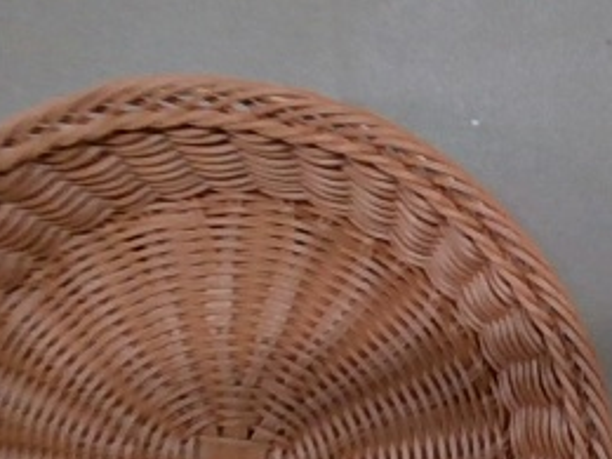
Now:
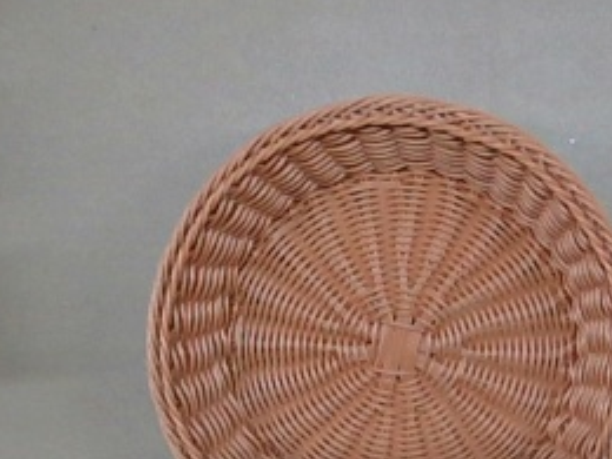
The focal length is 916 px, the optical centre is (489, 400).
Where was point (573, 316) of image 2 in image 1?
[500, 397]
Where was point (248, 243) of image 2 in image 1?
out of view
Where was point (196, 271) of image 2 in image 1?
out of view
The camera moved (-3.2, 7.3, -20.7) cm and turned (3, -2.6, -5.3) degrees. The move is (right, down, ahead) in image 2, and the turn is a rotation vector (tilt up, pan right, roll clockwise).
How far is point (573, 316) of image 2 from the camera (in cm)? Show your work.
In image 1: (500, 397)
Lens distortion: small
Corrected for the turn = (500, 397) rotated by (-3, 2.6, 5.3) degrees = (540, 448)
Parallax in y = 448 - 316 = 132 px
Pixels from centre = 448 - 400 = 48 px
Depth = (focal length * move down - pixels from centre * move ahead) / parallax = (916 * 7.3 - 48 * (-20.7)) / 132 = (6686.8 - (-993.6)) / 132 = 7680.4 / 132 = 58.2 cm
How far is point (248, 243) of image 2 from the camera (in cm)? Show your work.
In image 1: out of view, so can't triangulate
Estimated depth: about 56.3 cm
